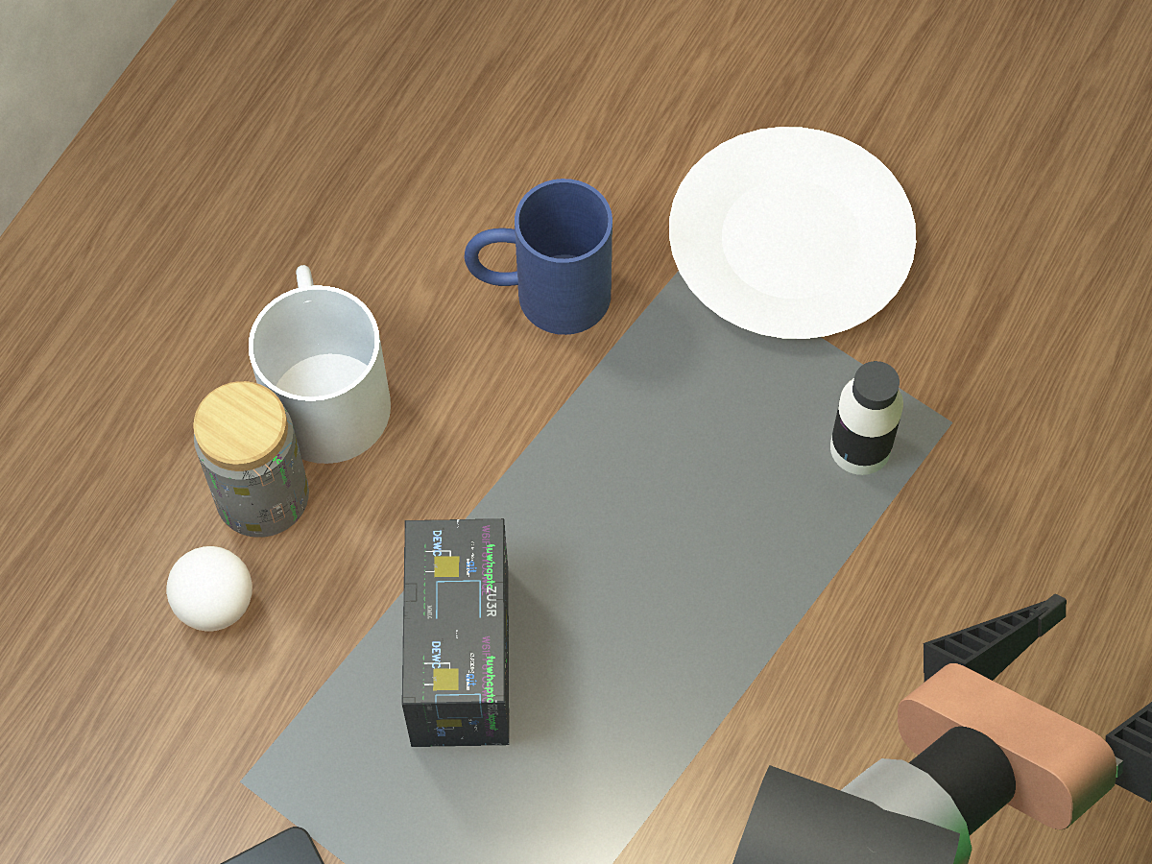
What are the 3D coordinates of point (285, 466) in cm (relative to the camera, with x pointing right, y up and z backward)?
(-19.1, -2.2, -150.0)

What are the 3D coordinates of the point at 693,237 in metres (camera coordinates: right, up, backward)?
(0.086, 0.142, -1.665)

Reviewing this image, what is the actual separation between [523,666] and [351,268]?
1.100 ft

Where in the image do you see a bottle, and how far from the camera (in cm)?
(867, 420), 152.4 cm

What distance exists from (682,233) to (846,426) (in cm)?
21.4

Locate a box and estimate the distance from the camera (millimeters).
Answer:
(456, 633), 1451 millimeters

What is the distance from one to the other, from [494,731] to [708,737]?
0.143 m

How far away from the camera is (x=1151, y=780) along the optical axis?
4.186 feet

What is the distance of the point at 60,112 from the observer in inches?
66.32

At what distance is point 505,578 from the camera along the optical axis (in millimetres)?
1490

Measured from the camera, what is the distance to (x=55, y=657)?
5.042 ft

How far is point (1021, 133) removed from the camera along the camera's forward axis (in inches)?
67.60

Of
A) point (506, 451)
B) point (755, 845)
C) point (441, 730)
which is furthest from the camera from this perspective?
point (506, 451)

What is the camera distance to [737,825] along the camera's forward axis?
148.3 centimetres

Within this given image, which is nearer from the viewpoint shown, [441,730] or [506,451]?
[441,730]

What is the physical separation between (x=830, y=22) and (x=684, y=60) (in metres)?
0.119

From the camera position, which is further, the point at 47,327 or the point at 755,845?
the point at 47,327

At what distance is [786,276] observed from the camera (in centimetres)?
165.9

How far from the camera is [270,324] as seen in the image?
5.115ft
